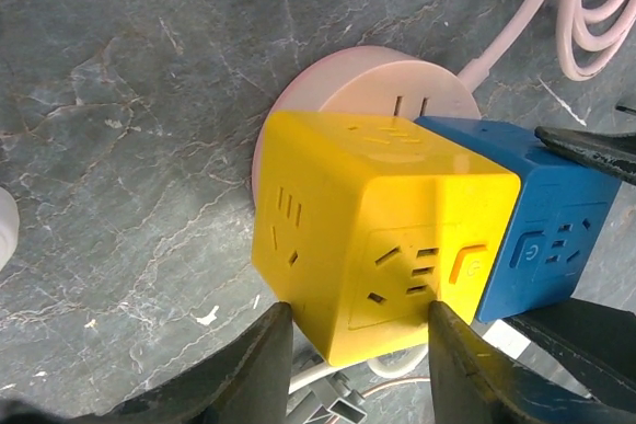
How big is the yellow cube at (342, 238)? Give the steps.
True span: about 7.8 cm
Opposite edges: (254, 230), (495, 253)
Span in pixels = sqrt((495 - 254)^2 + (253 - 230)^2) = 242 px
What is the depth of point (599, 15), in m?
0.245
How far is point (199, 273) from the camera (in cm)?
19.7
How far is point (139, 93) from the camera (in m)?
0.153
